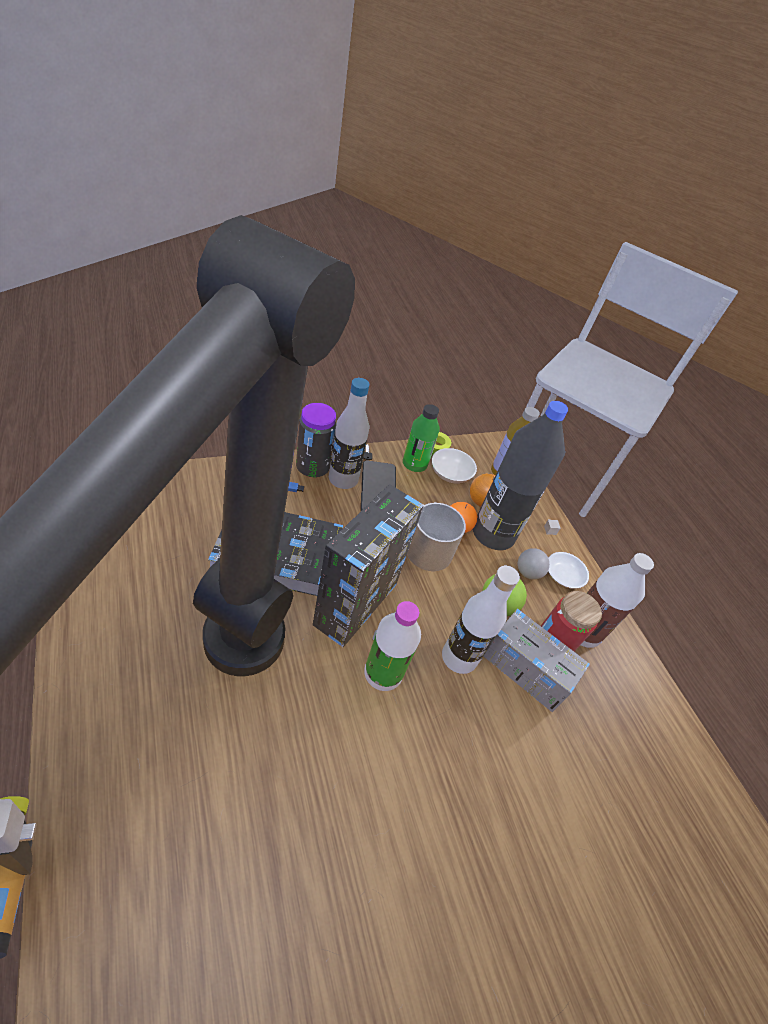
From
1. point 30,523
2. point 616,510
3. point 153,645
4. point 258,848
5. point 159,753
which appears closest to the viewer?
point 30,523

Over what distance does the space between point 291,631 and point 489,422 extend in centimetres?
192.2

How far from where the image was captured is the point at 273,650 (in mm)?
831

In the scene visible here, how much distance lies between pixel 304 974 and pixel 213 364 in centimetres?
65.2

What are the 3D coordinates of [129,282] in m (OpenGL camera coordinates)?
(-1.266, 1.141, -2.834)

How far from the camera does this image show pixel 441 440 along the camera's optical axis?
1.249 m

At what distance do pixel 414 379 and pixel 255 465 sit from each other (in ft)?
7.358

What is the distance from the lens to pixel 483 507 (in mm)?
1054

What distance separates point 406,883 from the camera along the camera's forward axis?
0.700 metres

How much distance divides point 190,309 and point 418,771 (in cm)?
259.5

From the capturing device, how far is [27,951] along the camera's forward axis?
59.9 centimetres

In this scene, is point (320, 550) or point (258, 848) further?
point (320, 550)

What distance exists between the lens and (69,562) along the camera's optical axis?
1.300 ft

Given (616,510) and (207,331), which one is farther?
(616,510)

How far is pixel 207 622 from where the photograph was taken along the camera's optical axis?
0.842 metres

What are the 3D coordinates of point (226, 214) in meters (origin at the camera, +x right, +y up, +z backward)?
(-0.945, 1.786, -3.421)

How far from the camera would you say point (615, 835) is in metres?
0.781
